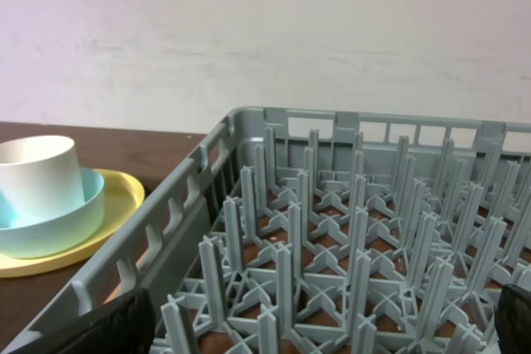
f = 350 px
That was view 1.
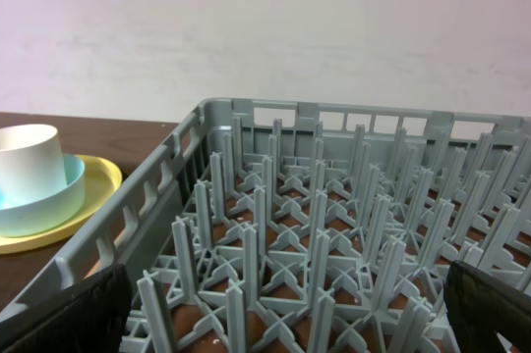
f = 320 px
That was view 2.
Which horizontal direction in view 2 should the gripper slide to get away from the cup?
right
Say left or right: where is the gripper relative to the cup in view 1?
right
